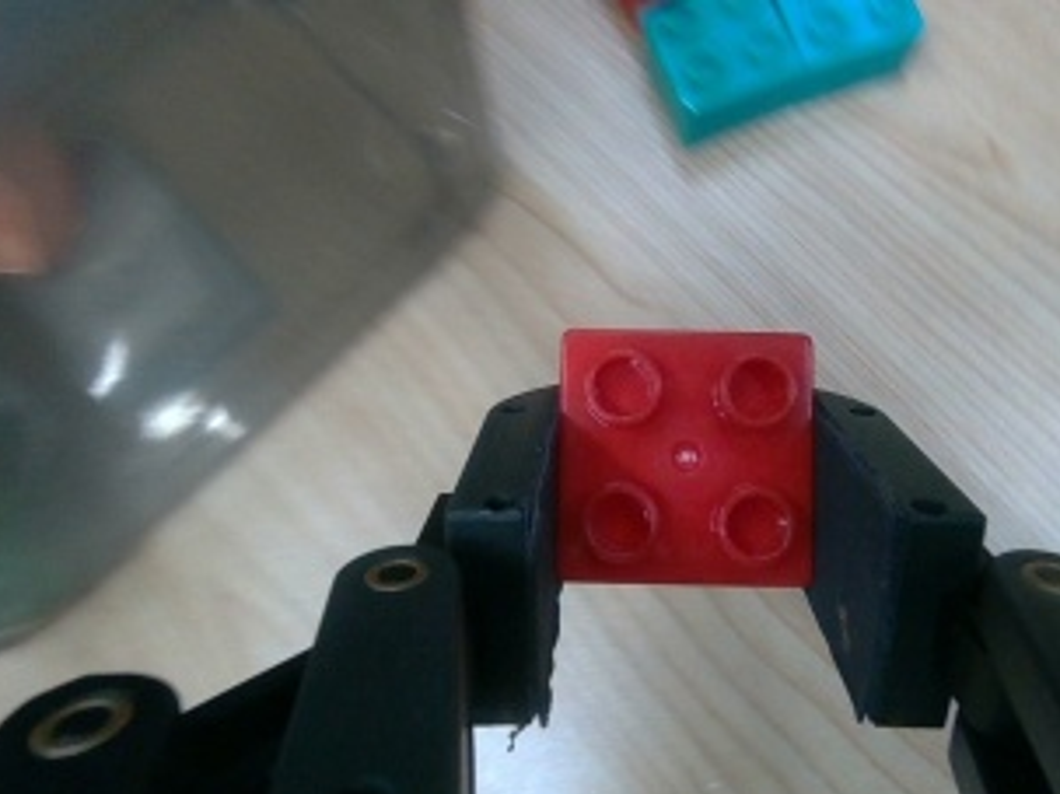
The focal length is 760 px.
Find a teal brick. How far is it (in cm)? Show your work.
Position in the image: (778, 54)
Opposite edges: (652, 71), (886, 71)
Size in the image = 886 - 652 = 234 px
Actual size ~ 6.2 cm
Distance from the camera = focal length * actual size / size in the image = 760 * 6.2 / 234 = 20.1 cm
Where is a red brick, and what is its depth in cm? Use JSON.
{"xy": [687, 456], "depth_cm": 10.2}
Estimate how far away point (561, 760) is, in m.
0.18
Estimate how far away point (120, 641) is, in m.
0.19
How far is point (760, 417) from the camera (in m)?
0.10
